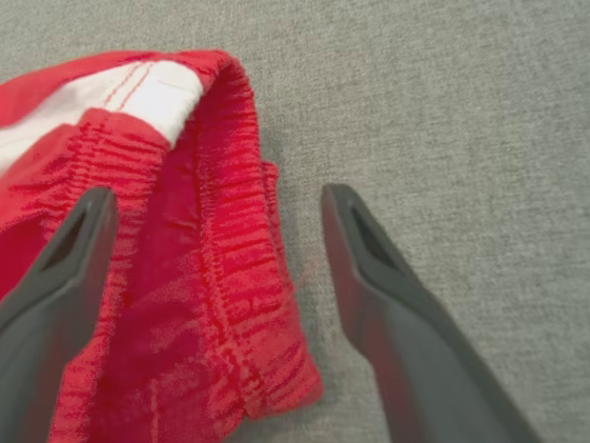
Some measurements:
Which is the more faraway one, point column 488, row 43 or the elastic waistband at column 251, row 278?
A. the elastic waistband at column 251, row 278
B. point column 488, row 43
B. point column 488, row 43
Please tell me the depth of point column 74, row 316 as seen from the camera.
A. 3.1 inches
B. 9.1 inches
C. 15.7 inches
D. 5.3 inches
A. 3.1 inches
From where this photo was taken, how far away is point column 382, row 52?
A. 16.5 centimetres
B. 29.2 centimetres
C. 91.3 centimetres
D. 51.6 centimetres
A. 16.5 centimetres
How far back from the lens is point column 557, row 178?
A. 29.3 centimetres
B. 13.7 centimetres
B. 13.7 centimetres
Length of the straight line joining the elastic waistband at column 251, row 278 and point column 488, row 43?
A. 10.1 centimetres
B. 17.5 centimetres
A. 10.1 centimetres
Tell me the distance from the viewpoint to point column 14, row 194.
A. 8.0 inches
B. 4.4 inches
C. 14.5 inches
B. 4.4 inches
